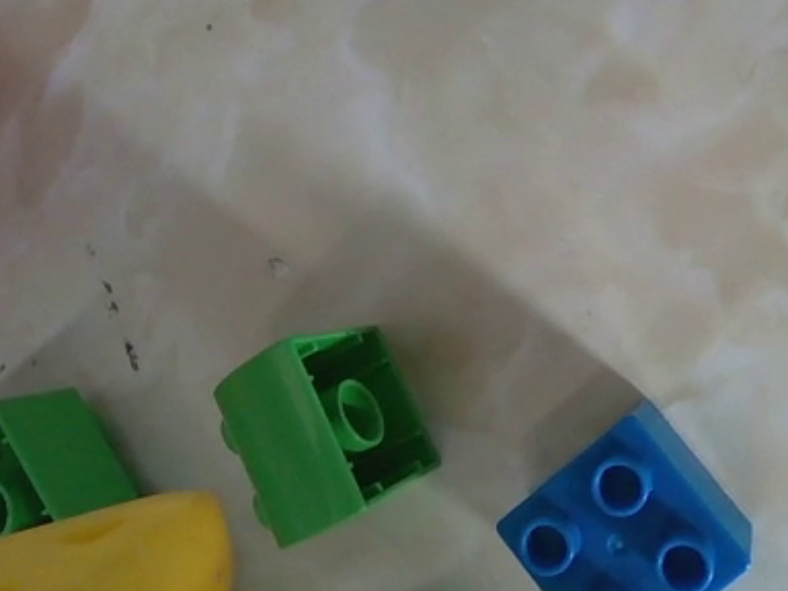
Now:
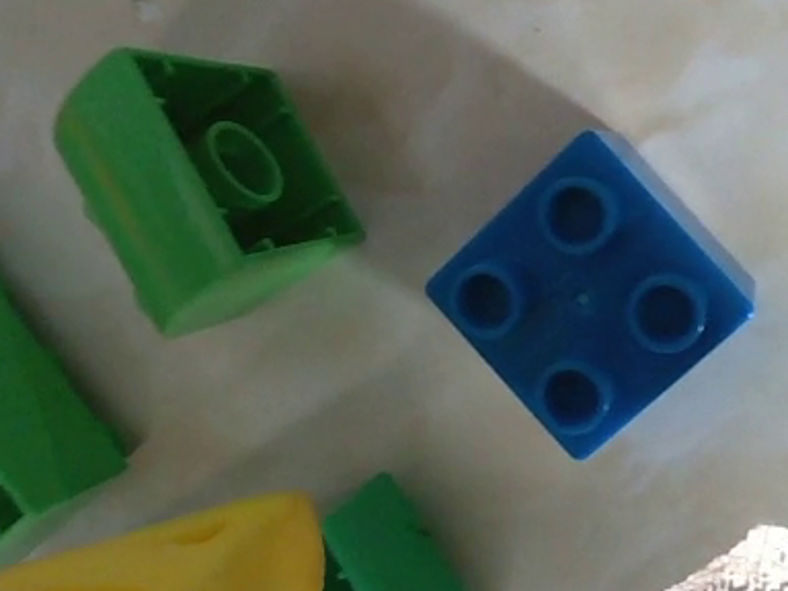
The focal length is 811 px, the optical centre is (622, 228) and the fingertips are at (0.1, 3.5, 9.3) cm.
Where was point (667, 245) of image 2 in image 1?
[688, 512]
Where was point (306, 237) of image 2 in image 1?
[403, 473]
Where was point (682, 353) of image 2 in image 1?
out of view
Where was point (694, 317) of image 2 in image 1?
[706, 572]
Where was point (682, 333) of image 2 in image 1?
[696, 584]
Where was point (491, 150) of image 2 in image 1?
[548, 404]
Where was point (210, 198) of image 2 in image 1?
[341, 453]
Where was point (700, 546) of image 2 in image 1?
out of view
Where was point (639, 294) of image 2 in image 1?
[665, 551]
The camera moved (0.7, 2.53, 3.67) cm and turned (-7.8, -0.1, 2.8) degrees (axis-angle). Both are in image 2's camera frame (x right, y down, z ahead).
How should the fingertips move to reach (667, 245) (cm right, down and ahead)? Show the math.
In image 1: (688, 512)
Lens distortion: small
Without the rotation = (688, 512) rotated by (7.8, 0.1, -2.8) degrees = (698, 390)
Parallax in y = 390 - 245 = 145 px
Pixels from centre = 390 - 228 = 162 px
Depth = (focal length × move down - pixels from centre × move ahead) / parallax = (811 × 2.53 - 162 × 3.67) / 145 = (2051.83 - 594.54) / 145 = 1457.29 / 145 = 10.1 cm
Right of the camera = (x - centre x) × depth / focal length = (667 - 622) × 10.1 / 811 = 0.6 cm
Down from the camera = (y - centre y) × depth / focal length = (245 - 228) × 10.1 / 811 = 0.2 cm
From the fingertips = (right, down, depth) - fingertips = (0.6, 0.2, 10.1) - (0.1, 3.5, 9.3) = (0.5, -3.3, 0.8) cm
If I closed now, would that point be between the fingertips? no
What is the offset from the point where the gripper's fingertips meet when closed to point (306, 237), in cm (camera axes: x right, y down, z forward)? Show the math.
In image 1: (403, 473)
Lens distortion: small
Without the rotation = (403, 473) rotated by (7.8, 0.1, -2.8) degrees = (421, 366)
Parallax in y = 366 - 237 = 129 px
Pixels from centre = 366 - 228 = 138 px
Depth = (focal length × move down - pixels from centre × move ahead) / parallax = (811 × 2.53 - 138 × 3.67) / 129 = (2051.83 - 506.46) / 129 = 1545.37 / 129 = 12.0 cm
Right of the camera = (x - centre x) × depth / focal length = (306 - 622) × 12.0 / 811 = -4.7 cm
Down from the camera = (y - centre y) × depth / focal length = (237 - 228) × 12.0 / 811 = 0.1 cm
From the fingertips = (right, down, depth) - fingertips = (-4.7, 0.1, 12.0) - (0.1, 3.5, 9.3) = (-4.8, -3.4, 2.7) cm
If I closed now, would that point be between the fingertips? no
